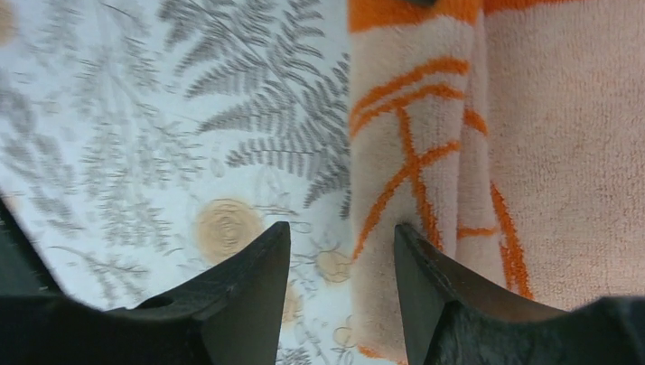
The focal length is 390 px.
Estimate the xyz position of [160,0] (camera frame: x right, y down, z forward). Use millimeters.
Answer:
(-79, -89, 196)

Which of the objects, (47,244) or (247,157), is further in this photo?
(47,244)

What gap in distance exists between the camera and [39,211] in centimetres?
23.4

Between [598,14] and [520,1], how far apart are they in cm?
2.8

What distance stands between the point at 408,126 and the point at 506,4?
0.06m

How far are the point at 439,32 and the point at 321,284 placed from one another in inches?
5.13

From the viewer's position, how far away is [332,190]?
191mm

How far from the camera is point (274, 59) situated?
0.614 ft

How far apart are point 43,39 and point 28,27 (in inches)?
0.42

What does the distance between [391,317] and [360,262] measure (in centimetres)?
2.5

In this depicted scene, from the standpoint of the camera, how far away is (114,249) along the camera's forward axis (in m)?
0.23

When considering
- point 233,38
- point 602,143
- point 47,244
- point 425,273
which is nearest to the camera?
point 425,273

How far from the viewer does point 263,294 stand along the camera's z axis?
102 mm

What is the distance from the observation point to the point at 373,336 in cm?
15.7

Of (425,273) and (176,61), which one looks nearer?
(425,273)

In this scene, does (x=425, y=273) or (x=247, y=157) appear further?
(x=247, y=157)

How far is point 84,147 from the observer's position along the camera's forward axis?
22.0 centimetres

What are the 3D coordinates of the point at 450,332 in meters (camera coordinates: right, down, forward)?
(0.023, 0.027, 0.069)

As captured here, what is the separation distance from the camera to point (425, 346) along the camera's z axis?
9.0 centimetres

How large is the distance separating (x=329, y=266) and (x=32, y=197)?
0.18 metres

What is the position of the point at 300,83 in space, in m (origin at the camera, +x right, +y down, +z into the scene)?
(-0.010, -0.047, 0.186)

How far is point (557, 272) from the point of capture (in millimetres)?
153

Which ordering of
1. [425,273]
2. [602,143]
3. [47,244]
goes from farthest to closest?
[47,244], [602,143], [425,273]
